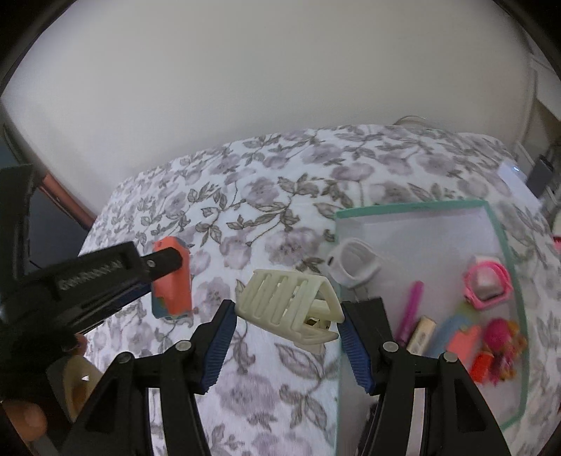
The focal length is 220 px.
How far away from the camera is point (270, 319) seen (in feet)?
0.336

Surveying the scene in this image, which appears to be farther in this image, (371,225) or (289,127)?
(289,127)

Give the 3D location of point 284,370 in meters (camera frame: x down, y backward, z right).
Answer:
(0.134, -0.209, 0.001)

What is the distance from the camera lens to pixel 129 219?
0.475m

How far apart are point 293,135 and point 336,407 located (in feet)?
1.569

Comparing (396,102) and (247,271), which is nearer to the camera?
(247,271)

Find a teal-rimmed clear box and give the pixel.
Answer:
[505, 267]

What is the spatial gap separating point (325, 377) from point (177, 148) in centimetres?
67.8

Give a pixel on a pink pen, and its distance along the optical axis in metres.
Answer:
(410, 312), 0.186 metres

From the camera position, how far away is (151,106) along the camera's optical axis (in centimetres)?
43.0

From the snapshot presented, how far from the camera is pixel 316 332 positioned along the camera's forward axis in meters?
0.096

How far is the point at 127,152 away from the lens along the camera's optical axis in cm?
58.6

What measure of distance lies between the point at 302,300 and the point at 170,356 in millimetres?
64

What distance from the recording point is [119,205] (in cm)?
55.4

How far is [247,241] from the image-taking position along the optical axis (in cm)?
31.0

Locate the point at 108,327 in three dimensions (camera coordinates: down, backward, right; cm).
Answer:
(16.5, -30.9, -36.1)

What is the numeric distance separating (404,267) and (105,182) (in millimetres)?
1194

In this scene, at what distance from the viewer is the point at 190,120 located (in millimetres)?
471

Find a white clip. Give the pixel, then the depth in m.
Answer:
(354,267), 0.232 m

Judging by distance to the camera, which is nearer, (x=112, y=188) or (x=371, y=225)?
(x=371, y=225)

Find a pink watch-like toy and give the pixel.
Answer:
(487, 284)
